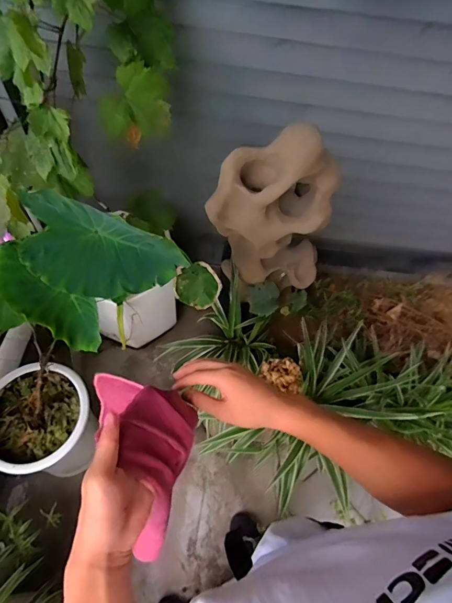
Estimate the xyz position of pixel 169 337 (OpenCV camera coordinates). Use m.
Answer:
(-0.243, 0.155, 1.602)

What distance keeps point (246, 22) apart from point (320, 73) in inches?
10.95

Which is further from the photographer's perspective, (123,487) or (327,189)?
(327,189)

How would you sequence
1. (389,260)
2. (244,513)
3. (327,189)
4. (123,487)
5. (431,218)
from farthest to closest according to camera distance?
(389,260), (431,218), (244,513), (327,189), (123,487)

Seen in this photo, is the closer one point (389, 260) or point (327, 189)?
point (327, 189)

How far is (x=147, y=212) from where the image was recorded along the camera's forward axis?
118.9 centimetres

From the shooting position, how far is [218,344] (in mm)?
1323

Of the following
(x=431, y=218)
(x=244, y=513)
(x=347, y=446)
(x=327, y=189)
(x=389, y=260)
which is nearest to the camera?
(x=347, y=446)

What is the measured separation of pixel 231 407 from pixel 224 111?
117.9 centimetres

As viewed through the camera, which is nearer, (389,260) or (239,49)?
(239,49)

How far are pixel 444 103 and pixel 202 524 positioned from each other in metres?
1.603

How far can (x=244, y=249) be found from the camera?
1226 millimetres

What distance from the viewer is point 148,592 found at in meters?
1.191

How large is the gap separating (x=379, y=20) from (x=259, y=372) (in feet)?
3.446

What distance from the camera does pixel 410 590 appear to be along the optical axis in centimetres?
22.5

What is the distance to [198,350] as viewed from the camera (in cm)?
131.8

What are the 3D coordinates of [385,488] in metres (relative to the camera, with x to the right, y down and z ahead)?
(0.182, 0.213, 0.424)

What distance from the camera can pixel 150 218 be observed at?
3.930 feet

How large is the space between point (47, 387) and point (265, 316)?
2.431ft

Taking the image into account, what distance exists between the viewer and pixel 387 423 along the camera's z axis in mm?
1136

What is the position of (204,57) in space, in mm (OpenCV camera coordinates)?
(-67, -772, 1173)

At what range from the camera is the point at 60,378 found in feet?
3.850

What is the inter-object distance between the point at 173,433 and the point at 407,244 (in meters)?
1.581
